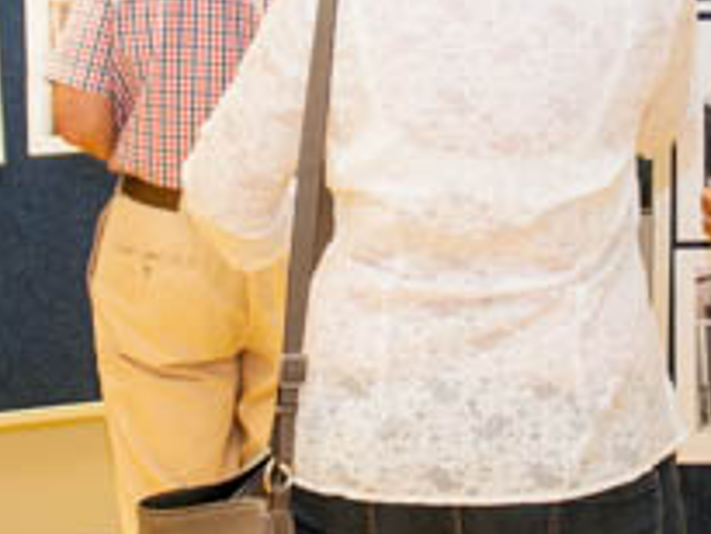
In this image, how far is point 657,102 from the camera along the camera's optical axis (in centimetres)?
189

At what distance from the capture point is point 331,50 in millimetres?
1807

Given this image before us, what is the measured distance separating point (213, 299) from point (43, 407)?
1.56 metres

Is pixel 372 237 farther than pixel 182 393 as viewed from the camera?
No

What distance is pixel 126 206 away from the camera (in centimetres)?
285

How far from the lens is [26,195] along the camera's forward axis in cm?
420

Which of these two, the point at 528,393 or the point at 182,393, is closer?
the point at 528,393

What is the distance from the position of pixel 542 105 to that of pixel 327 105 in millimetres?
189

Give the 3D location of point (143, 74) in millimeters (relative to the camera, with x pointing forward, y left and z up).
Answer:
(2780, 274, 250)

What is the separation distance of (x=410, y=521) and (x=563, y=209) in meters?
0.29

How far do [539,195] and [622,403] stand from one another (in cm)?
19

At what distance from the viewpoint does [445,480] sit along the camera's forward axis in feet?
5.76

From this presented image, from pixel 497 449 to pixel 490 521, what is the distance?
6 cm

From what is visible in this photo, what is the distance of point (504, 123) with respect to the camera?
176 cm

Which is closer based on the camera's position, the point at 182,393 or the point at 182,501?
the point at 182,501

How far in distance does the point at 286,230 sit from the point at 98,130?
37.5 inches

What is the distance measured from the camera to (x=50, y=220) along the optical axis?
13.9ft

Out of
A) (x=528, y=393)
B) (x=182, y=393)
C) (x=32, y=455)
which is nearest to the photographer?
(x=528, y=393)

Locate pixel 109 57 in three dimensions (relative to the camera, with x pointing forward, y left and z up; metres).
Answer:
(2.80, 0.32, 0.27)

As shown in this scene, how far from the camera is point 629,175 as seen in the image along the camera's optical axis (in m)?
1.85

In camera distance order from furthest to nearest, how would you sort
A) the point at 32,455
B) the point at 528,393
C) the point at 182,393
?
the point at 32,455 → the point at 182,393 → the point at 528,393

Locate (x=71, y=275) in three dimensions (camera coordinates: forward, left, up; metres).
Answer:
(4.28, 0.57, -0.02)

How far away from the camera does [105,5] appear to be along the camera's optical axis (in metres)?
2.79
